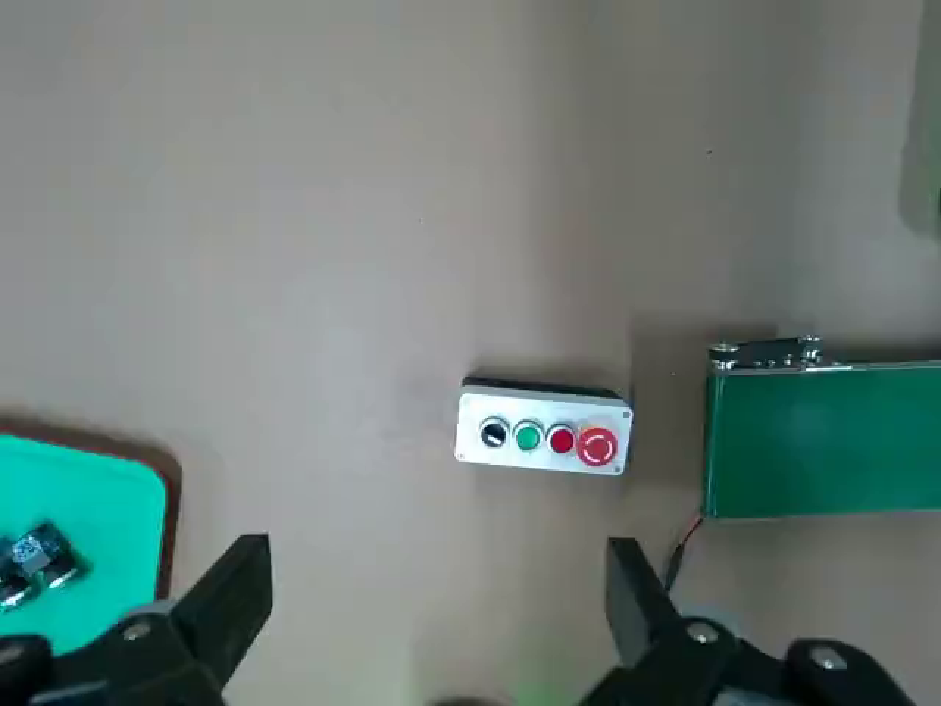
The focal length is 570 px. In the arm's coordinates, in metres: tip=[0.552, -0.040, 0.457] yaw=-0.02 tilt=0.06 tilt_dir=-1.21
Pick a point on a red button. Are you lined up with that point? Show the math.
Red button: pixel (596, 441)
Spot straight below the gripper: (462, 329)
Offset right in the image ≈ 0.128 m
Offset up in the image ≈ -0.099 m
Image right, in the arm's axes = (cos(yaw), sin(yaw)) = (cos(-0.02), sin(-0.02)) = (1.000, -0.020)
Image up, in the arm's axes = (-sin(yaw), cos(yaw)) = (0.020, 1.000)
Move = offset right * image right + offset up * image up = 0.128 * (1.000, -0.020) + (-0.099) * (0.020, 1.000) = (0.126, -0.102) m
New position = tip + move = (0.552, -0.040) + (0.126, -0.102) = (0.678, -0.142) m
Distance to move = sqrt(0.126^2 + (-0.102)^2) = 0.162 m
Lined up (within 0.02 m)? 0.162 >= 0.02, so no
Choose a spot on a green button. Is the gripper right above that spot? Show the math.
Green button: pixel (527, 437)
Spot straight below the gripper: (462, 329)
Offset right in the image ≈ 0.062 m
Offset up in the image ≈ -0.097 m
Image right, in the arm's axes = (cos(yaw), sin(yaw)) = (cos(-0.02), sin(-0.02)) = (1.000, -0.020)
Image up, in the arm's axes = (-sin(yaw), cos(yaw)) = (0.020, 1.000)
Move = offset right * image right + offset up * image up = 0.062 * (1.000, -0.020) + (-0.097) * (0.020, 1.000) = (0.060, -0.098) m
New position = tip + move = (0.552, -0.040) + (0.060, -0.098) = (0.612, -0.138) m
Distance to move = sqrt(0.060^2 + (-0.098)^2) = 0.115 m
Lined up (within 0.02 m)? 0.115 >= 0.02, so no
